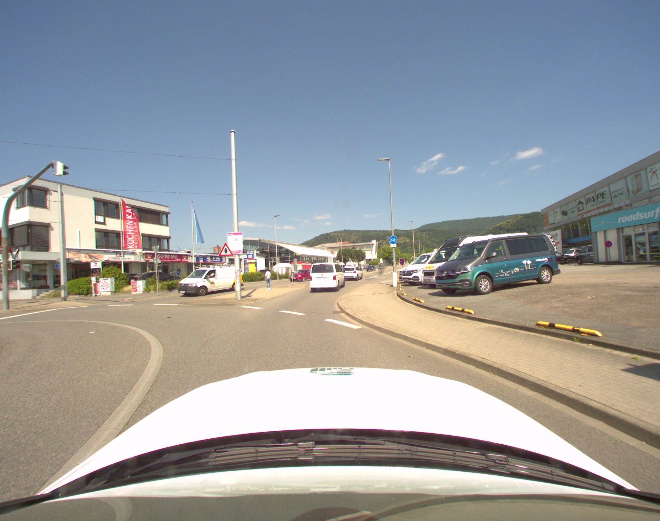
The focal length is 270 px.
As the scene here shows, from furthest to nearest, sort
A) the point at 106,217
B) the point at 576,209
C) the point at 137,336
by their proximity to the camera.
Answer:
1. the point at 576,209
2. the point at 106,217
3. the point at 137,336

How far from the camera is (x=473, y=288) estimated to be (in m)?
9.32

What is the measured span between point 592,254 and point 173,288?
40221 millimetres

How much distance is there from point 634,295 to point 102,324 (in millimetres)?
14644

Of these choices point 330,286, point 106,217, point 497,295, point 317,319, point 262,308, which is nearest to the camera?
point 317,319

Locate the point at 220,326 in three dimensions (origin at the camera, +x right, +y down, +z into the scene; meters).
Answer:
(-3.26, 1.92, 7.84)

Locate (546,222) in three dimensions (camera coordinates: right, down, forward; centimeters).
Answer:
(4350, -743, 5411)

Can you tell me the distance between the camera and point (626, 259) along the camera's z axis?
862 inches

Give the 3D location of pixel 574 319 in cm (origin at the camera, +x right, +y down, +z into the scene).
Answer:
(485, 117, 531)

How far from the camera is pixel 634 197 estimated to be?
31042 millimetres

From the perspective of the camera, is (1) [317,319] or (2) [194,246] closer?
(1) [317,319]

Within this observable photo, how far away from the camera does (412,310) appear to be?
8.44 meters

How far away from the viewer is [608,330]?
4.42m

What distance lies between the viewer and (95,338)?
20.8ft

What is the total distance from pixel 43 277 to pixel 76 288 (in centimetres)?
1088

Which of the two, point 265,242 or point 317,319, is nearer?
point 317,319

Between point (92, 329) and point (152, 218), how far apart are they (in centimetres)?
3376

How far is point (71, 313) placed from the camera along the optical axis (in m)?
12.6

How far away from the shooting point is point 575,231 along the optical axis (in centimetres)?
5250

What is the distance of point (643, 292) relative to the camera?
6.39 metres

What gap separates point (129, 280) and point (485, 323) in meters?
27.3

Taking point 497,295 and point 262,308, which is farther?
point 262,308

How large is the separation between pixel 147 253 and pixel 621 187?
58.2 m
